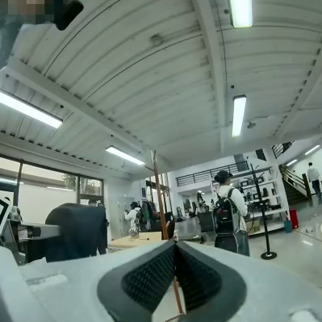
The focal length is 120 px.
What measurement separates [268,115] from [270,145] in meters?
1.350

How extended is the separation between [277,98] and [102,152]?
4214 millimetres

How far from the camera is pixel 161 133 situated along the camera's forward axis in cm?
281.2

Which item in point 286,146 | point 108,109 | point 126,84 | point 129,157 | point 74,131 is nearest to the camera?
point 126,84

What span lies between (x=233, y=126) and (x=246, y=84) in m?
0.772

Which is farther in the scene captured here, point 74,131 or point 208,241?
point 208,241

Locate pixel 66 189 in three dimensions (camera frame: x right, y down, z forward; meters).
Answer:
(-2.711, 0.697, 3.047)

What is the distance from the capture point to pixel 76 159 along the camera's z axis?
3.232 metres

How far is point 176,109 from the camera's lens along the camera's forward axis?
2179 mm

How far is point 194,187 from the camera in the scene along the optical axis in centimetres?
589.7

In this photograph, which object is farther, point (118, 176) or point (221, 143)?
point (118, 176)

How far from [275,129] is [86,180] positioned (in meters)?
5.985

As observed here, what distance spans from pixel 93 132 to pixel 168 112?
157.5 cm

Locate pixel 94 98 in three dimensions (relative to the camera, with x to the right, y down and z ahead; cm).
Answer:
(-100.6, -96.5, 172.6)

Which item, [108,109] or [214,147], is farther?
[214,147]

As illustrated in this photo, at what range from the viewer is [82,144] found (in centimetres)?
273.6

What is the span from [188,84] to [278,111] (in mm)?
2256

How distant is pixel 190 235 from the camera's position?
3398 mm

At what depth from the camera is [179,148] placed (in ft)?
11.579

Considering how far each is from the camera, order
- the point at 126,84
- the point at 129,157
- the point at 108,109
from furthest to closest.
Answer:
the point at 129,157
the point at 108,109
the point at 126,84

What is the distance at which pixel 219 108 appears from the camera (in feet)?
6.219

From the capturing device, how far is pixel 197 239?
117.24 inches

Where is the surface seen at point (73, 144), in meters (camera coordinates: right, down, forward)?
(-2.042, -0.448, 2.656)
